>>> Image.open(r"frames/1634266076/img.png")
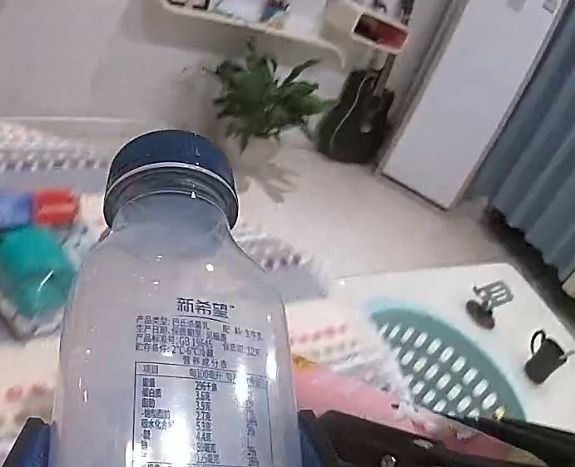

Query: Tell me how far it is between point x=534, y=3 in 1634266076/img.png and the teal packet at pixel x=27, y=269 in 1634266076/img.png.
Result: 105.3 inches
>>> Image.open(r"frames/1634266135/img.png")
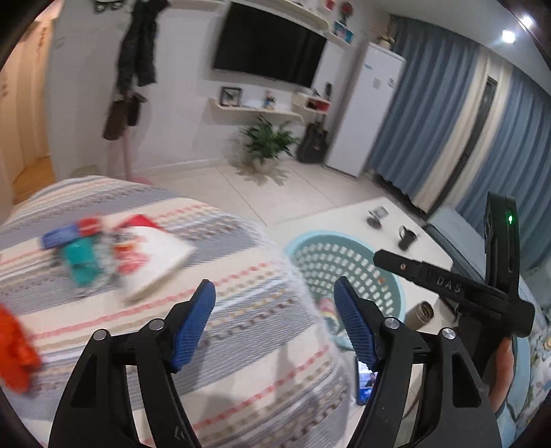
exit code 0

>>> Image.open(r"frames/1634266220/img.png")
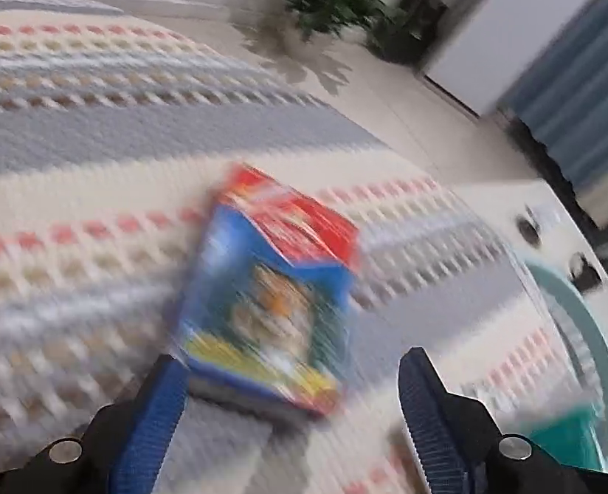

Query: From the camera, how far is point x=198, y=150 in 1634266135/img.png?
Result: 67.5 inches
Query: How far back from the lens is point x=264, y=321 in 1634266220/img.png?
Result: 5.7 inches
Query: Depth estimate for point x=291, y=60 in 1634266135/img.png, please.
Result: 58.6 inches
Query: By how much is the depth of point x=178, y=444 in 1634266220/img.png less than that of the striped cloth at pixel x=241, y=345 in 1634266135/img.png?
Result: 2.0 inches
